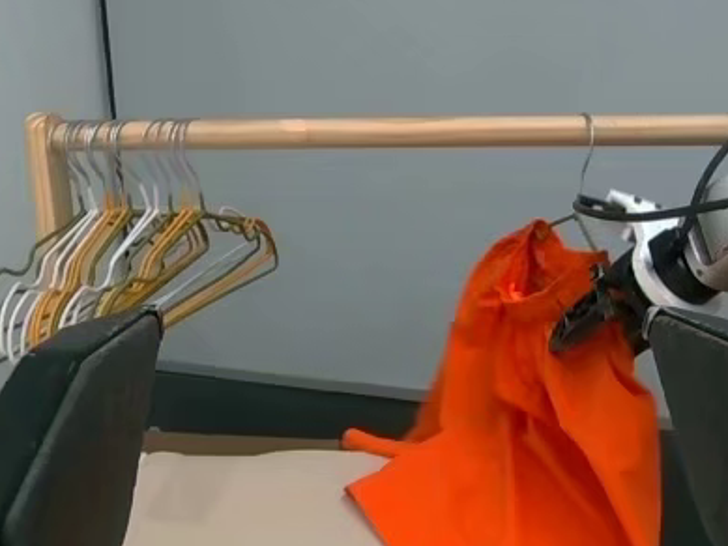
Q1. Depth reading at the surface at 83,124? Reply in plain English.
A1. Looks like 64.7 centimetres.

Q2. distance camera the wooden rail at 354,129
Reply in plain English.
A2. 65.5 centimetres from the camera.

Q3. What's the camera's distance to the surface at 163,169? Reply in plain English.
A3. Roughly 65.6 centimetres from the viewpoint.

Q4. camera to the surface at 635,475 distance pls
Reply in plain English.
A4. About 50.1 centimetres from the camera.

Q5. depth from camera for the surface at 566,505
Reply in plain English.
A5. Looks like 53.1 centimetres.

